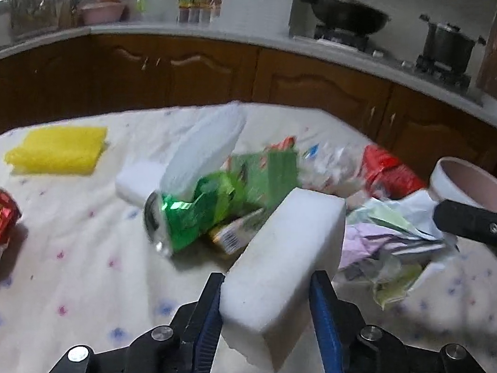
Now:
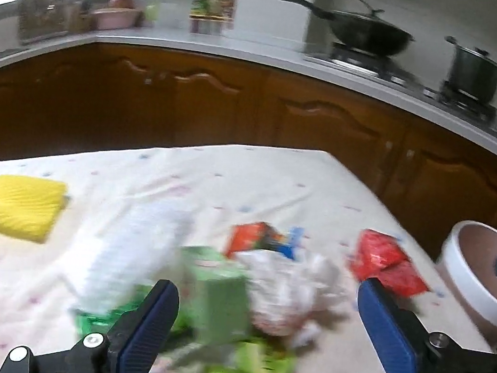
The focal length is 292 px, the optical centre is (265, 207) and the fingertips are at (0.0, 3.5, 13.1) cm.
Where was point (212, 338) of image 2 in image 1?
[271, 201]
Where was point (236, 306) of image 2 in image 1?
[289, 175]
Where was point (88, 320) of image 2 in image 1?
[167, 200]
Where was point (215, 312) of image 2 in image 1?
[273, 181]
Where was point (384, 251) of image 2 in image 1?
[384, 159]
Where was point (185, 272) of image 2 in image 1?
[242, 163]
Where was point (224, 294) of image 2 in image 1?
[281, 164]
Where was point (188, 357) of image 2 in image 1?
[251, 220]
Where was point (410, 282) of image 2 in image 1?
[407, 182]
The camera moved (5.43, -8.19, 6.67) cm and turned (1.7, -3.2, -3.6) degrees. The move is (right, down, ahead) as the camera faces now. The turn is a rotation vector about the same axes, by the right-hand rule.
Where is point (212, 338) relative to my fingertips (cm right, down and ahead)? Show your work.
Match in image 1: (271, 201)
Lens distortion: too large to triangulate
Depth: about 17.4 cm
Right of the camera: about -3.4 cm
Down from the camera: about 8.5 cm
Offset = (right, down, depth) - fingertips = (-3.4, 8.5, 17.4) - (0.0, 3.5, 13.1) = (-3.4, 5.0, 4.3) cm
Would the fingertips close on that exact spot? no
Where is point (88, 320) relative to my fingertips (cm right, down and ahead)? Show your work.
Match in image 1: (167, 200)
Lens distortion: too large to triangulate
Depth: about 15.8 cm
Right of the camera: about -11.8 cm
Down from the camera: about 7.5 cm
Offset = (right, down, depth) - fingertips = (-11.8, 7.5, 15.8) - (0.0, 3.5, 13.1) = (-11.8, 4.0, 2.7) cm
Would the fingertips close on that exact spot? no
